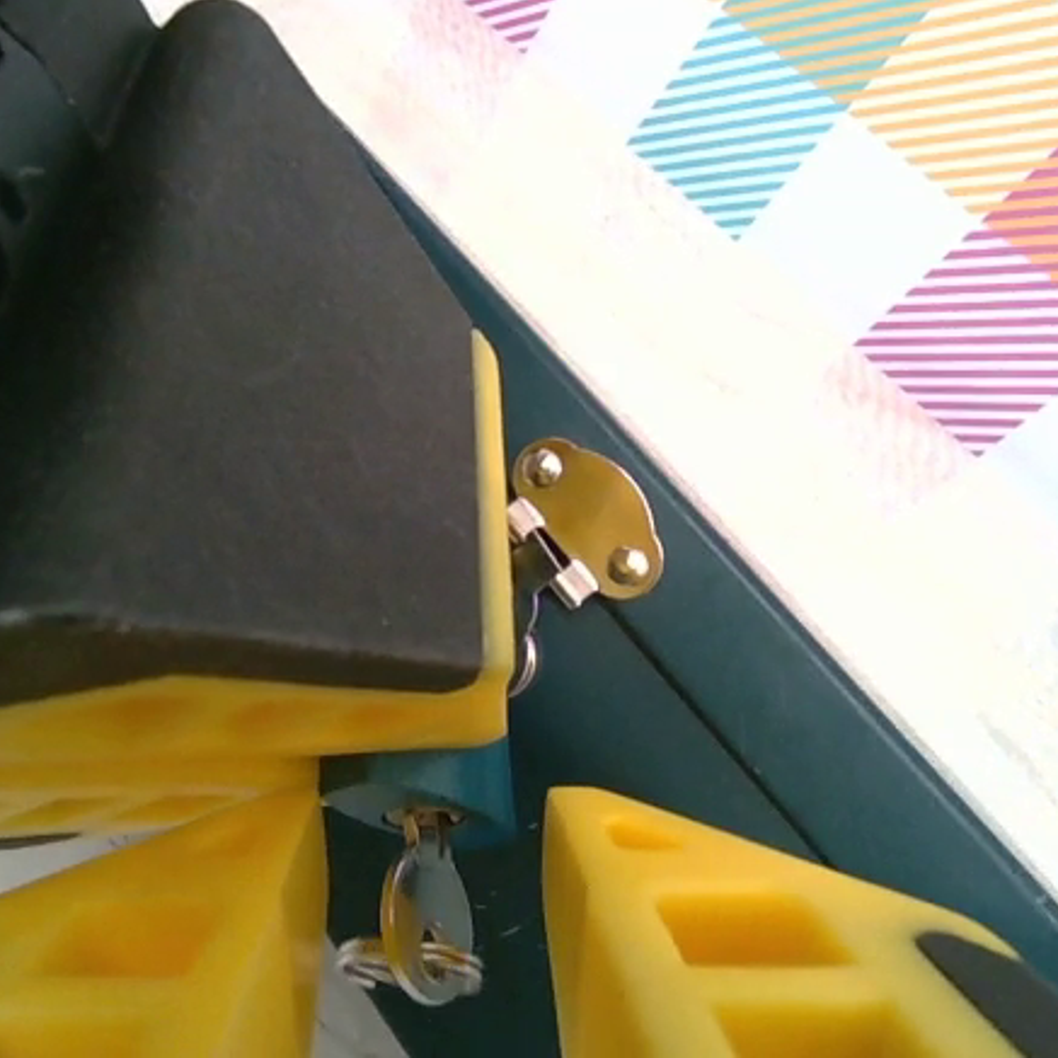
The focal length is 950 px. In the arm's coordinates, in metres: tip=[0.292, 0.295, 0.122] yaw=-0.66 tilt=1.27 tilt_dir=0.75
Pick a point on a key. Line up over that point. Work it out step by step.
Key: at (427, 894)
Going straight down, the gripper lands at: (423, 849)
Error right in the image ≈ 0.001 m
Error up in the image ≈ -0.004 m
Image right, in the arm's axes = (cos(yaw), sin(yaw)) = (cos(-0.66), sin(-0.66)) = (0.790, -0.613)
Image up, in the arm's axes = (-sin(yaw), cos(yaw)) = (0.613, 0.790)
Move = error right × image right + error up × image up = 0.001 × (0.790, -0.613) + (-0.004) × (0.613, 0.790) = (-0.002, -0.004) m
Target = tip + move = (0.292, 0.295) + (-0.002, -0.004) = (0.290, 0.291) m
Length of the move = √((-0.002)² + (-0.004)²) = 0.004 m
Lined up to begin with (within 0.02 m)? 0.004 < 0.02, so yes
